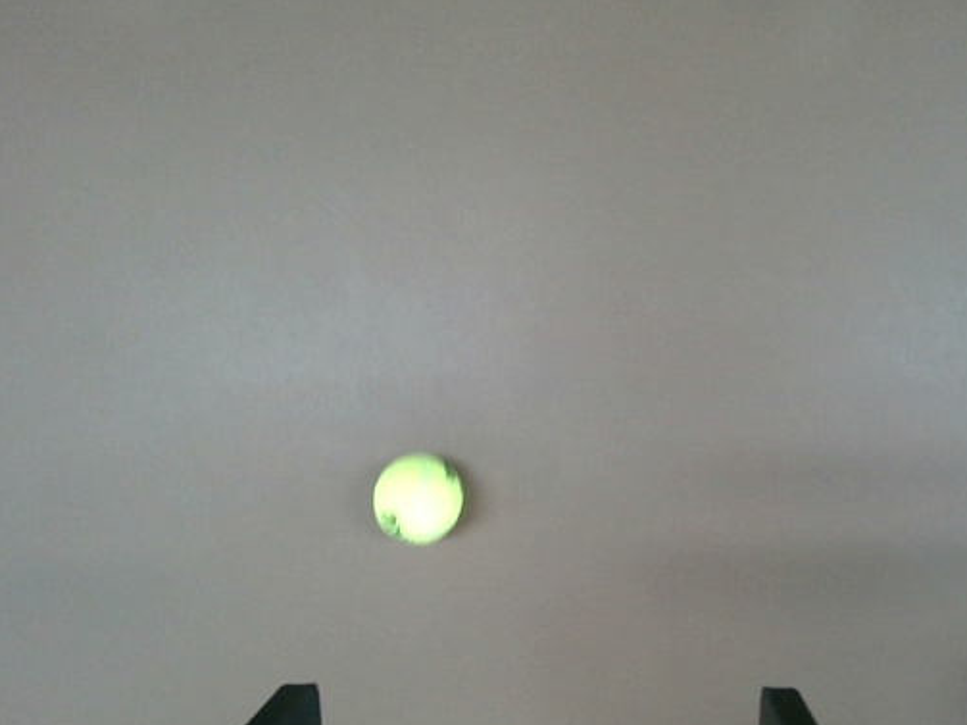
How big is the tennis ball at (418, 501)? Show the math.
Real size ≈ 6.9 cm
Edge pixels: (418, 454), (418, 543)
Size in pixels = 543 - 454 = 89 px
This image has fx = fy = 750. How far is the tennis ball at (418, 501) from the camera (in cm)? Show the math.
Depth = focal length · real size / size in pixels = 750 · 6.9 / 89 = 58.1 cm
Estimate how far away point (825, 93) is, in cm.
59.6
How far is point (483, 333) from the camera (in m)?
0.61
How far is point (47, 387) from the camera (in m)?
0.62
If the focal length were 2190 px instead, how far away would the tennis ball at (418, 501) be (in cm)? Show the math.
Depth = focal length · real size / size in pixels = 2190 · 6.9 / 89 = 169.8 cm
